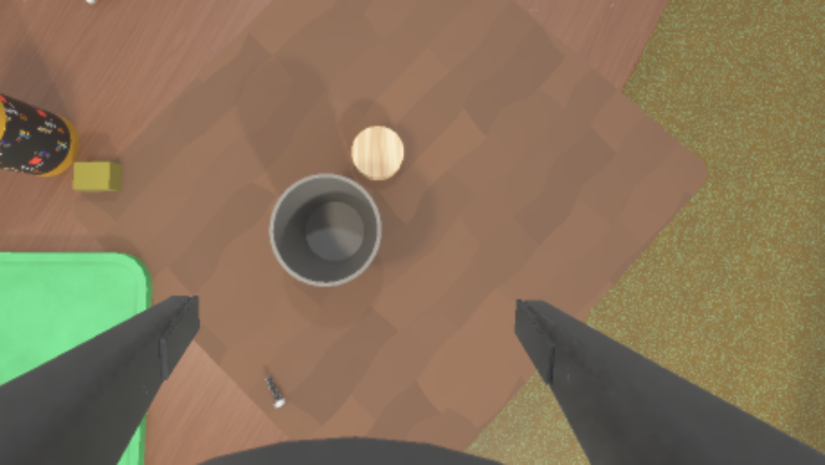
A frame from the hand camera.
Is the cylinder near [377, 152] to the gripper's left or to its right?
I'd say right.
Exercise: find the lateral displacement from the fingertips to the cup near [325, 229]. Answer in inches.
Looks like 1.2in to the left.
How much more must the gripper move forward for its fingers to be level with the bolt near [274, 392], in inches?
12.3in forward.
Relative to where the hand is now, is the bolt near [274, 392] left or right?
Going by the photo, left.
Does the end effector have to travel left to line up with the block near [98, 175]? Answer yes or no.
yes
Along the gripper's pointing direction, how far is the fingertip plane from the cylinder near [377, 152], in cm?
Still 35.4cm.
